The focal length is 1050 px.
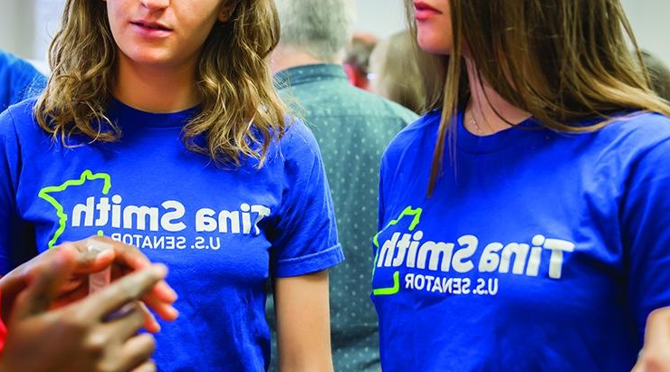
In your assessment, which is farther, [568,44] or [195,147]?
[195,147]

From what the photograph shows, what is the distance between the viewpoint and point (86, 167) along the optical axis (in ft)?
4.99

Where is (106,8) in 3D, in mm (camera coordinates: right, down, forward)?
(-369, -287, 1681)

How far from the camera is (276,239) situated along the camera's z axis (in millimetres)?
1577

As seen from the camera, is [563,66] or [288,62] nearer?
[563,66]

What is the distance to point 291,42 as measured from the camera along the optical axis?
2596 millimetres

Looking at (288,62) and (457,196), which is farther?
(288,62)

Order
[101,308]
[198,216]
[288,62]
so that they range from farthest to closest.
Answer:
1. [288,62]
2. [198,216]
3. [101,308]

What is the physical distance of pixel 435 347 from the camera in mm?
1275

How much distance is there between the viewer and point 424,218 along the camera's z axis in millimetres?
1344

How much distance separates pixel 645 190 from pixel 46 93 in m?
0.90

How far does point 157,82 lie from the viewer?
1613mm

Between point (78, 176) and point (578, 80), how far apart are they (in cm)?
71

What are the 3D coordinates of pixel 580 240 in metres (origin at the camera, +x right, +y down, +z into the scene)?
(0.27, 0.06, 1.19)

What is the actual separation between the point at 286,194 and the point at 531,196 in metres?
0.45

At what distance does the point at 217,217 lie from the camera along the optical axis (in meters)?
1.50

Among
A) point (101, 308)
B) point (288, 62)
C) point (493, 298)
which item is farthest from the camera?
point (288, 62)

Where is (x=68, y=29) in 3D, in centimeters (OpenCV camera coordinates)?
(-43, -25, 169)

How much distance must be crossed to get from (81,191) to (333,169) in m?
1.00

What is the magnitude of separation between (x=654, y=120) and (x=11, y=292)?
0.75 m

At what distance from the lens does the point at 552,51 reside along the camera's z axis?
1286mm

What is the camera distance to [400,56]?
344 cm

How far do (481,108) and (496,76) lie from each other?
105mm
